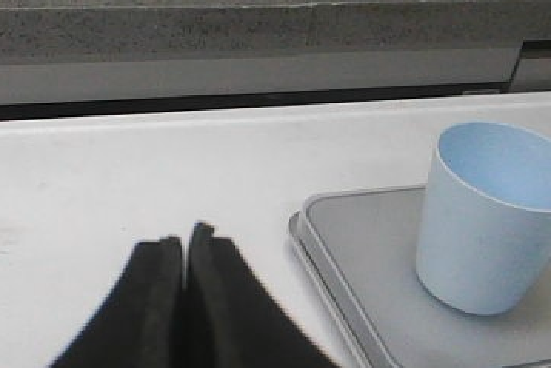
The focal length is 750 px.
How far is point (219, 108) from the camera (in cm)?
63.7
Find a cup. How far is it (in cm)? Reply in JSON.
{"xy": [477, 240], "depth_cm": 37.3}
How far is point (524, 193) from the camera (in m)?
0.399
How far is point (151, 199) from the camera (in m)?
0.521
